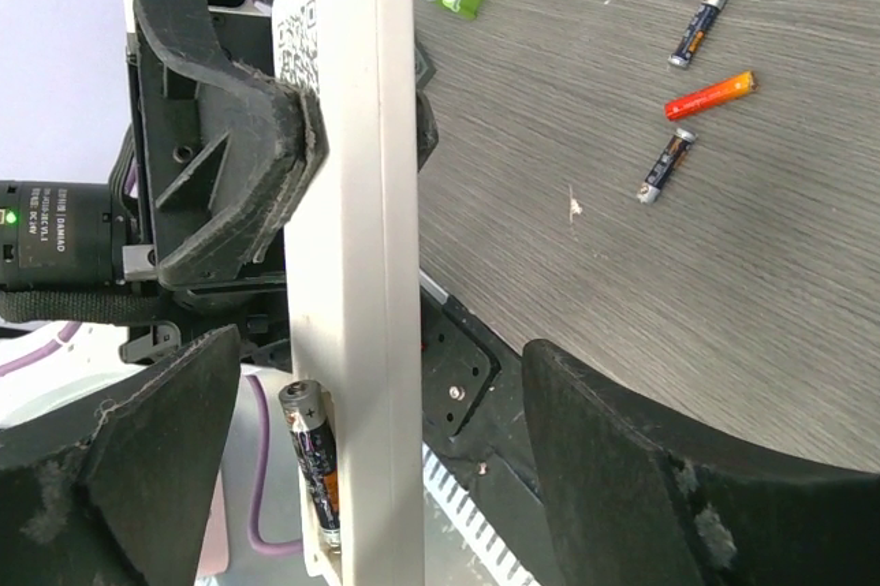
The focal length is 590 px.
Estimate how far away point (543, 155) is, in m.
0.388
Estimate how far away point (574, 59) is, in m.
0.375
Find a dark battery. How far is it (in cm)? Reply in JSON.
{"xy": [299, 396], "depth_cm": 13.1}
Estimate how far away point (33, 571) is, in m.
0.065
